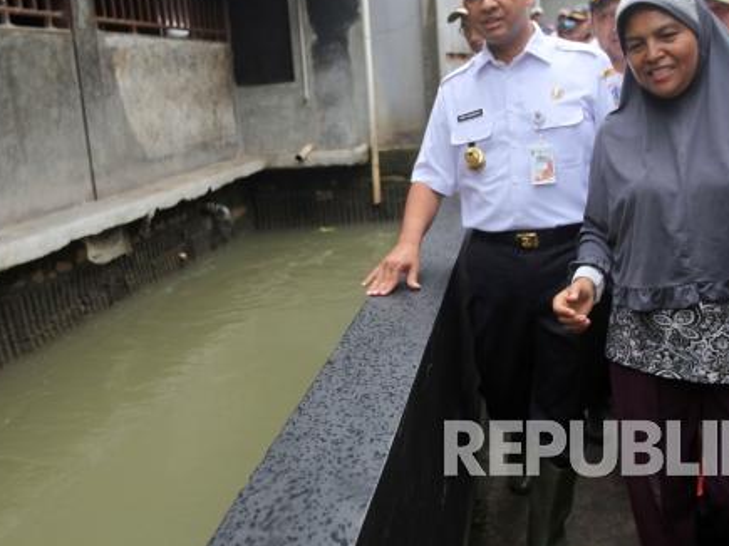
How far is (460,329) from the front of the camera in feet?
8.88

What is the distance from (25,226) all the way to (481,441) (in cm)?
398

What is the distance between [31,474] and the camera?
3.88m

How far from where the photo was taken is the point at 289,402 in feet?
15.1

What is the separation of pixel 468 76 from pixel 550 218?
56 cm

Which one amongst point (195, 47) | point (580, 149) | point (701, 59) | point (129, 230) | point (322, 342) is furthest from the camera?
point (195, 47)

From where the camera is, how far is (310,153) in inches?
362

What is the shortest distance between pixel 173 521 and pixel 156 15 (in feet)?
20.1

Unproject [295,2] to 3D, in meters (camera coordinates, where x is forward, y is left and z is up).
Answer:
(9.36, 0.89, 3.50)

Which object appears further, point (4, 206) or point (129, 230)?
point (129, 230)

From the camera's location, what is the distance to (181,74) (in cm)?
822

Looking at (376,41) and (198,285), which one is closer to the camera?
(198,285)

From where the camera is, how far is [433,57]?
9761 mm

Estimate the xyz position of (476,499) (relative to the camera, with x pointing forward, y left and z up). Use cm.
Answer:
(278, -41, -83)

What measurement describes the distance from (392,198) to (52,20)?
4753mm

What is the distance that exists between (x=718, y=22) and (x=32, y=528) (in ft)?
11.2

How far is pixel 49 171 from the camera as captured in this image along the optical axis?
5941mm

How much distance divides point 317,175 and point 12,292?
16.1 feet

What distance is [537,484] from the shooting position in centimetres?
229

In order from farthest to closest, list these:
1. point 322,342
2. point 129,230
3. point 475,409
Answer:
1. point 129,230
2. point 322,342
3. point 475,409

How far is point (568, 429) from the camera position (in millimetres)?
2276

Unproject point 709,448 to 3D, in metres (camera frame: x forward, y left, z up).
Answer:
(1.81, -0.82, -0.41)

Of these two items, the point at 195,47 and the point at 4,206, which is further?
the point at 195,47
